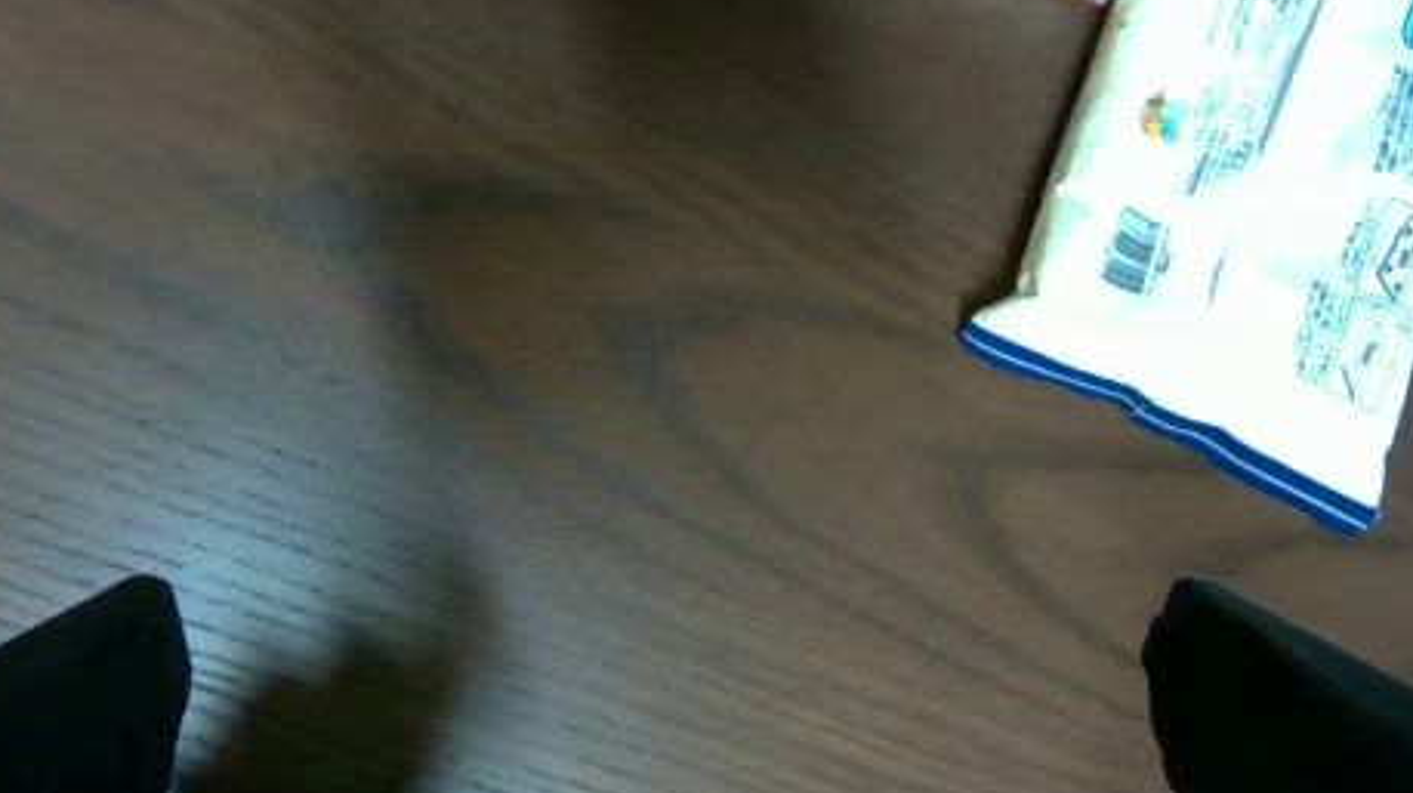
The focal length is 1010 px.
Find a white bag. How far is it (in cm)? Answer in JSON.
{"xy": [1217, 303], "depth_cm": 29.3}
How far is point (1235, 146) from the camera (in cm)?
29.8
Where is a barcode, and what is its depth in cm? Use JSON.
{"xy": [1139, 236], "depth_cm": 29.6}
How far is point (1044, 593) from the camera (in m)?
0.316
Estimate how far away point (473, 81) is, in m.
0.280
